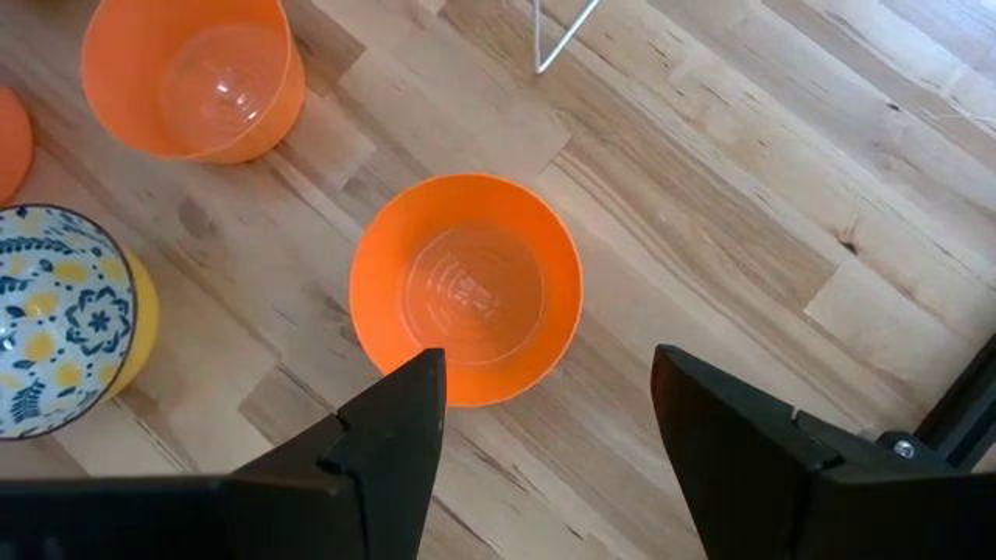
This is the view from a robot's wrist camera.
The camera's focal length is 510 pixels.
How far does the hand need to go straight ahead to be even with the flowered bowl at (78,335)? (Unit: inches) Return JSON. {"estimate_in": 7.0}
To grab the plain orange-red mini bowl at (464,277), do I steer left or right? Return JSON. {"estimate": "left"}
what's the forward distance to the plain orange-red mini bowl at (464,277) from the fingertips along the gripper's axis
(Unit: inches) Return JSON. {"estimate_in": 7.3}
Is it a move to the right to line the TCP up with the flowered bowl at (78,335)? Return JSON. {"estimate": false}
